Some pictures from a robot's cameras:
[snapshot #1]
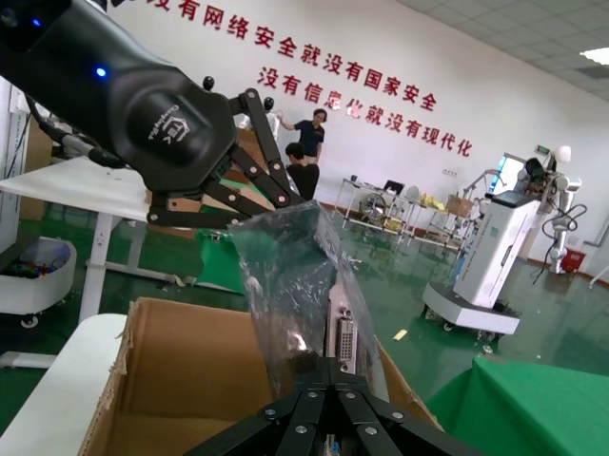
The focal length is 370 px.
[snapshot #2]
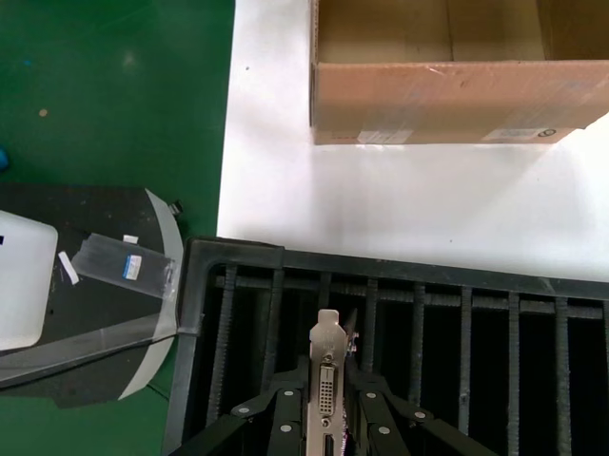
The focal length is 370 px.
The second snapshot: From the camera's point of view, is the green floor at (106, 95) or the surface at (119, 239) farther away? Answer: The green floor at (106, 95)
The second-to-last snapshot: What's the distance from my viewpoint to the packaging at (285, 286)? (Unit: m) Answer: Around 0.18 meters
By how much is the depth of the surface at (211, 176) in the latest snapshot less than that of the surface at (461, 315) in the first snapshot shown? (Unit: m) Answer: 1.61 meters
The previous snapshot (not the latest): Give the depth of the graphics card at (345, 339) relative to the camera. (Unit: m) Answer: Around 0.16 meters
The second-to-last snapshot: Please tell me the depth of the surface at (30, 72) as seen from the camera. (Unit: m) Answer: Around 0.20 meters
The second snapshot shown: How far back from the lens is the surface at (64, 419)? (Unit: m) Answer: Around 1.08 meters
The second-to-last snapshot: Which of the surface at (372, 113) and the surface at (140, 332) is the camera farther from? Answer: The surface at (372, 113)
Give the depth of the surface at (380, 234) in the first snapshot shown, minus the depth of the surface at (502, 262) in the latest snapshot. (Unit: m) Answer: 5.16 meters
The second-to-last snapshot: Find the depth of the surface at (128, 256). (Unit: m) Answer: Around 2.53 meters
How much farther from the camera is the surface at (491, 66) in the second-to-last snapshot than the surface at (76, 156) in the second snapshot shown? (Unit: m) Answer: 4.55 meters
